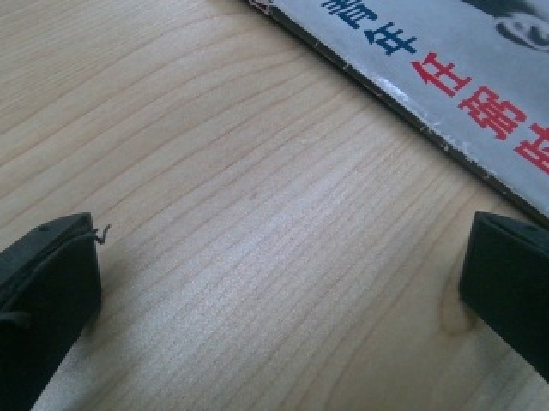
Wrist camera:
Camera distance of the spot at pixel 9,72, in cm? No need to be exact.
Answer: 12cm
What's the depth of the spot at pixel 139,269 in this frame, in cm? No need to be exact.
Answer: 10cm
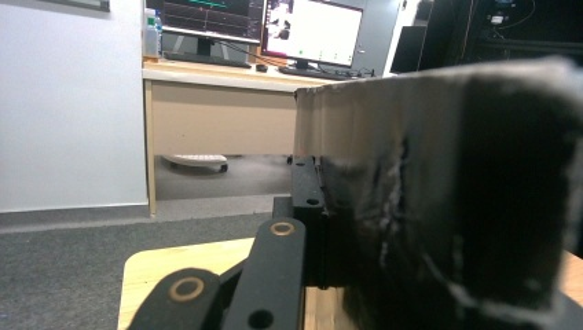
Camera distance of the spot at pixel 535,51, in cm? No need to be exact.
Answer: 124cm
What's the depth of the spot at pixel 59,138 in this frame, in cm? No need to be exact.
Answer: 122cm
